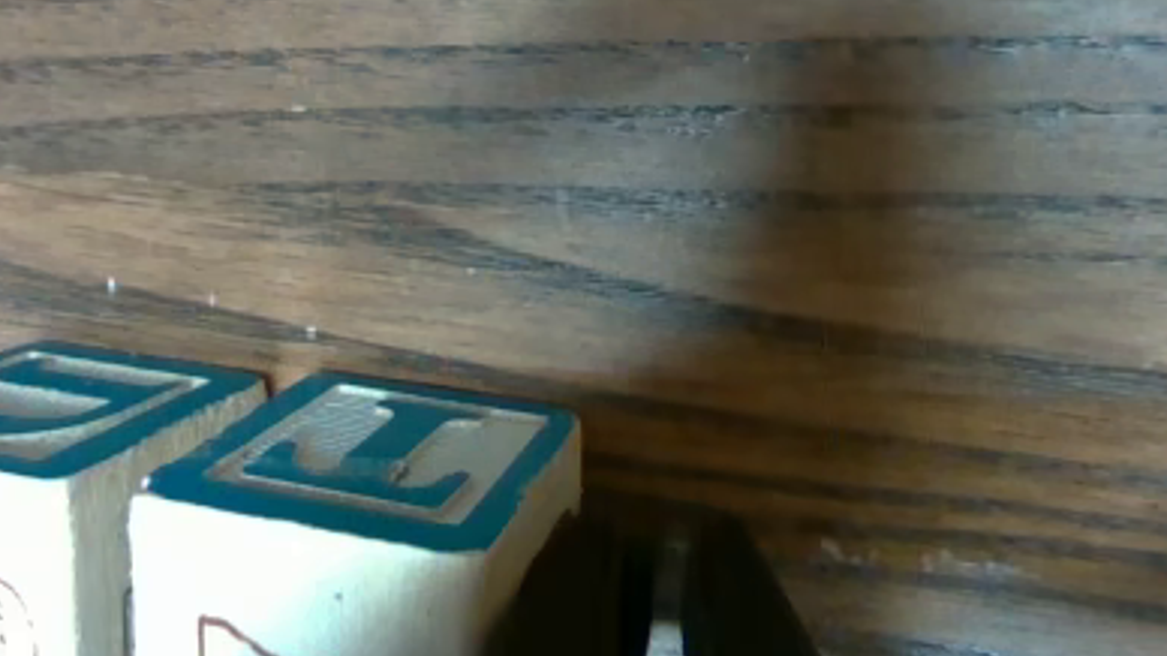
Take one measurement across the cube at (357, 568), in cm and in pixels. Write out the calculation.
Real size ≈ 3.1 cm
Opposite edges: (136, 568), (524, 568)
Apparent size = 524 - 136 = 388 px
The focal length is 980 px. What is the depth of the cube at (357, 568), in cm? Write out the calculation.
Depth = focal length × real size / apparent size = 980 × 3.1 / 388 = 7.8 cm
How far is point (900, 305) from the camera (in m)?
0.091
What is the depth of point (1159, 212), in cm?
8.5
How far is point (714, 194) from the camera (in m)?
0.093
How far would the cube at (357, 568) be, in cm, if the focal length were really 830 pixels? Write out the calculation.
Depth = focal length × real size / apparent size = 830 × 3.1 / 388 = 6.6 cm
